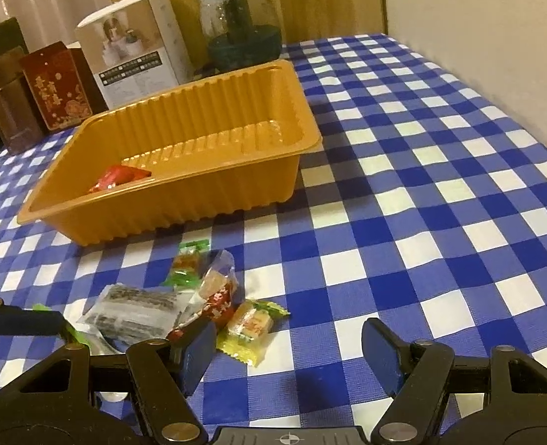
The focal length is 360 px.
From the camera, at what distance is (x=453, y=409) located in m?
0.15

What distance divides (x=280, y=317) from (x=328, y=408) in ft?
0.22

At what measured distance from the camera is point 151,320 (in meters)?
0.22

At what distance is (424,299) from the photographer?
8.43 inches

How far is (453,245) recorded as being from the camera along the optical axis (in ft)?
0.79

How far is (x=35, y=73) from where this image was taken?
52.5 cm

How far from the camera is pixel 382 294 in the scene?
0.23 metres

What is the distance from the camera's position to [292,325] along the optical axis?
22.3 cm

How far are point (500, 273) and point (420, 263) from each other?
0.06m

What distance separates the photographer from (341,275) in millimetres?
243

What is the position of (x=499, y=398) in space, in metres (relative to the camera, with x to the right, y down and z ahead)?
(0.045, 0.035, 0.058)

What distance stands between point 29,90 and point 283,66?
50.9 centimetres

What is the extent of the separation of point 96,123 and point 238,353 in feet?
1.18

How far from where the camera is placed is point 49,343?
0.25 meters

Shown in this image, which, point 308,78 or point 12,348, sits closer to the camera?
point 12,348

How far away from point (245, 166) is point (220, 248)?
6.7cm

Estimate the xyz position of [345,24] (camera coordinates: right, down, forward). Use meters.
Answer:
(0.137, -0.388, 0.644)

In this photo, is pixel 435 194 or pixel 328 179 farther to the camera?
pixel 328 179

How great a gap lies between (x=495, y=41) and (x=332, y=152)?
0.24 meters

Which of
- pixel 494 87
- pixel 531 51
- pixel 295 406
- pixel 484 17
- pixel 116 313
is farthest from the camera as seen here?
pixel 494 87

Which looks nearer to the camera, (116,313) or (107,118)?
(116,313)

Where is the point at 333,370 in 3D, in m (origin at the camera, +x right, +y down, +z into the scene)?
(0.033, 0.082, 0.193)

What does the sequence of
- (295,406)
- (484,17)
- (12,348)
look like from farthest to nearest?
1. (484,17)
2. (12,348)
3. (295,406)
